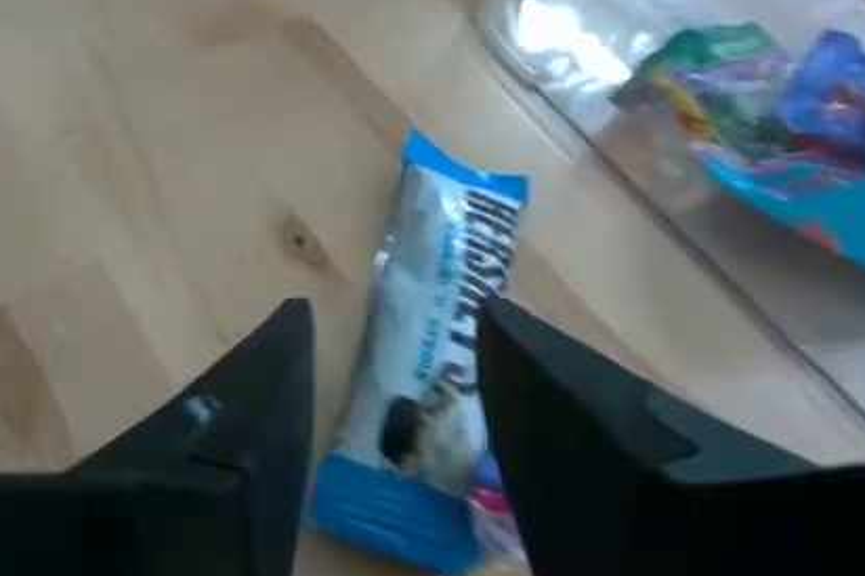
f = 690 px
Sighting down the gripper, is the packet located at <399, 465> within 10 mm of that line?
no
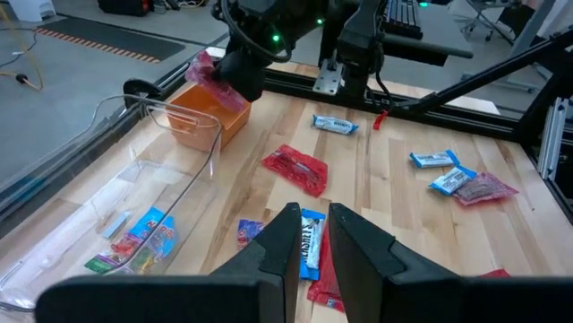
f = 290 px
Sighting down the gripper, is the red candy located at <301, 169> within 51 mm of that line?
no
